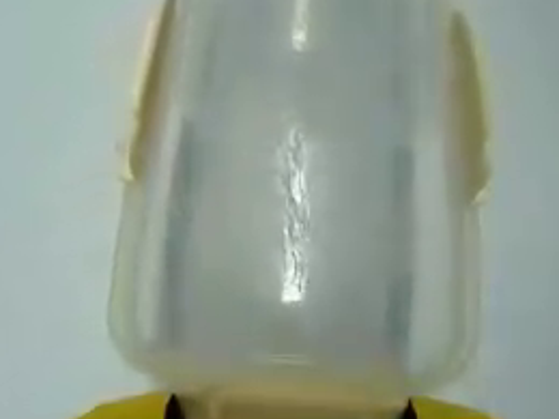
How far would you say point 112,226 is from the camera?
0.21 meters

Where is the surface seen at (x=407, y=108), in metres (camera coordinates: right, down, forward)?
(0.057, -0.045, 0.193)

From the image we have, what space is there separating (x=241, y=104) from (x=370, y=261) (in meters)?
0.08

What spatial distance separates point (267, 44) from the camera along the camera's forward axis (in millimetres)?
191

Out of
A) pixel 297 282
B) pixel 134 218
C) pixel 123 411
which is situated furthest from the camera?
pixel 134 218

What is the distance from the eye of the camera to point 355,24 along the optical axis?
0.20 meters

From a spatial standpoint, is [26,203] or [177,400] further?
[26,203]

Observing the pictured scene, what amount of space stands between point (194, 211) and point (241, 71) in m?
0.06

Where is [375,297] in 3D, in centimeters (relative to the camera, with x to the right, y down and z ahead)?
(3.7, 3.5, 17.3)

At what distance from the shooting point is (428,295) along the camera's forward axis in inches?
7.07

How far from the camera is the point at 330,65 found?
0.19 metres

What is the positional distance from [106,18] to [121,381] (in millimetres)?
203

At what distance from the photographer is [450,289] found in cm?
18.4

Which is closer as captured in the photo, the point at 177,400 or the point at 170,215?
the point at 177,400

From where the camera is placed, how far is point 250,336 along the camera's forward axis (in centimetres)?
16.5

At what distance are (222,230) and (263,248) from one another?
1.7 cm

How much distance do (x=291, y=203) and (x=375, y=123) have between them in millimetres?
51

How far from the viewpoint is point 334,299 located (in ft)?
0.56

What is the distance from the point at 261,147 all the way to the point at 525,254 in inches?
5.66

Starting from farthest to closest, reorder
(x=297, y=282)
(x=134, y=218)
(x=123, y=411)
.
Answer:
1. (x=134, y=218)
2. (x=297, y=282)
3. (x=123, y=411)

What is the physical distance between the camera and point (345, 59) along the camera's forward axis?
19.3cm

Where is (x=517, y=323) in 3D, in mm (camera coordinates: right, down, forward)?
(117, 58, 199)

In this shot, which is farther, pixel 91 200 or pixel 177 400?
pixel 91 200
